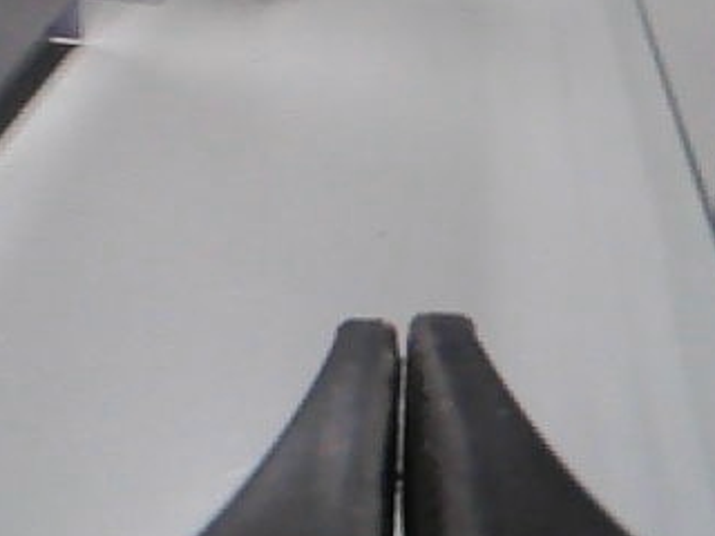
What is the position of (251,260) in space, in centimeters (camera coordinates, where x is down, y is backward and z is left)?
(-1.2, -170.2, 16.2)

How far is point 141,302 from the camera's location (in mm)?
1606

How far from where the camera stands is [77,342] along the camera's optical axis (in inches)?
60.06

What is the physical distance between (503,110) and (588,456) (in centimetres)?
92.2

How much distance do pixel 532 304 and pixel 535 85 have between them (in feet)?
2.437

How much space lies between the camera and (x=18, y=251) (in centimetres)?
168.7

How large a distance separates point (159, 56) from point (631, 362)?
1197mm

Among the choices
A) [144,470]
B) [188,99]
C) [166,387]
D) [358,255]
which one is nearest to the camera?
[144,470]

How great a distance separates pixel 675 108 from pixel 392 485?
212.7 centimetres

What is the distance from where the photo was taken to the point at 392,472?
98 mm

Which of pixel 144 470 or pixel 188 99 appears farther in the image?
pixel 188 99

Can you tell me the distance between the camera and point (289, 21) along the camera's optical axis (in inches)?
96.36

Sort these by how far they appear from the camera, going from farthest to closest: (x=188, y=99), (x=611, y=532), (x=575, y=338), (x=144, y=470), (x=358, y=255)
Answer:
(x=188, y=99) > (x=358, y=255) > (x=575, y=338) > (x=144, y=470) > (x=611, y=532)

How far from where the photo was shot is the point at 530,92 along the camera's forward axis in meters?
2.226

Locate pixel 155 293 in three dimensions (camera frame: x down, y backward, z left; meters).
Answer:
(0.036, -1.622, 0.291)

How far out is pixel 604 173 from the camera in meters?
1.975

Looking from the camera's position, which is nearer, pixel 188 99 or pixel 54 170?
pixel 54 170

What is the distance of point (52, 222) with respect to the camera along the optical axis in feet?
5.751

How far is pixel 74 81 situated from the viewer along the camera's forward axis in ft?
7.049

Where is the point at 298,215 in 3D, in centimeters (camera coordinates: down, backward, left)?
(-8.5, -180.8, 9.7)

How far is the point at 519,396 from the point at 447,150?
2.113 ft

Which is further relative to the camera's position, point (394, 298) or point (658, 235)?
point (658, 235)

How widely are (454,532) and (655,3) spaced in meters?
2.434
